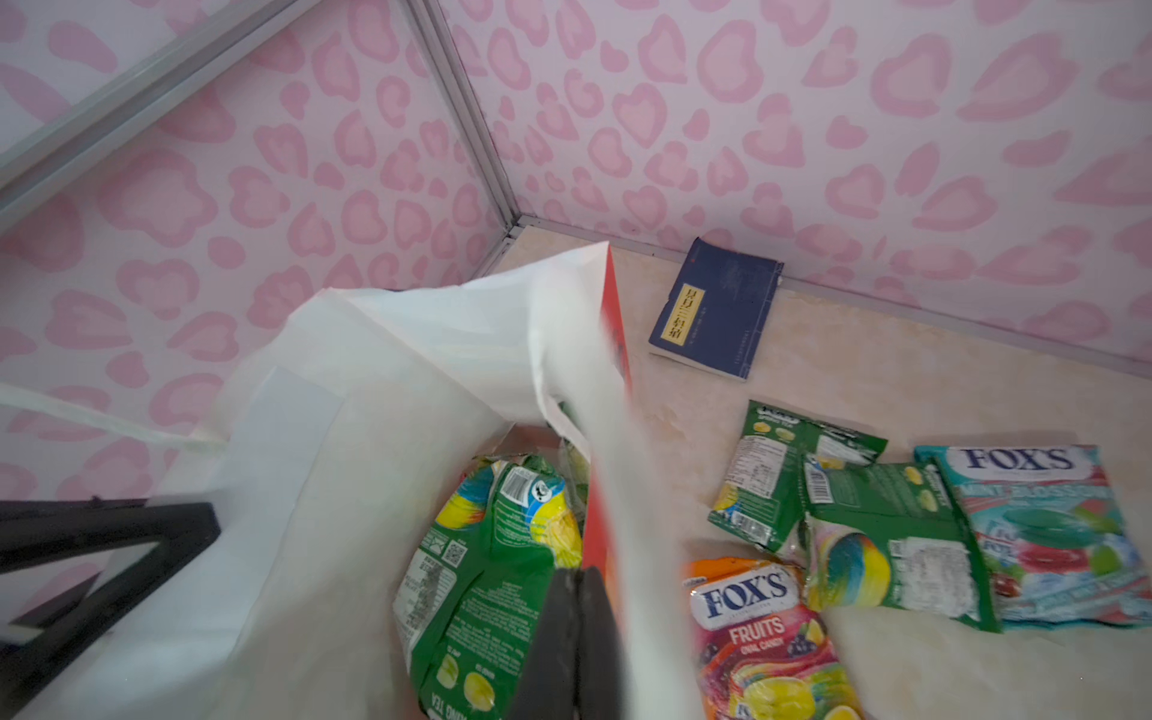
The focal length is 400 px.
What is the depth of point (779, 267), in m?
0.558
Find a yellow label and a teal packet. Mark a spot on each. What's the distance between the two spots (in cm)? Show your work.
Yellow label: at (678, 326), depth ≈ 54.0 cm
Teal packet: at (1038, 538), depth ≈ 33.7 cm
Gap across the image ≈ 30.8 cm
Depth gap = 54.0 - 33.7 = 20.3 cm
Distance = √(gap across the image² + depth gap²) = √(30.8² + 20.3²) = 36.9 cm
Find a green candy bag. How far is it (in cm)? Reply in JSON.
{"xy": [501, 536], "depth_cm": 21.8}
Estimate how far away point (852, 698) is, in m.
0.322
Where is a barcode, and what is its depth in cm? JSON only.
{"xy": [753, 528], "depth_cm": 39.5}
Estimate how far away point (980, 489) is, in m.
0.370
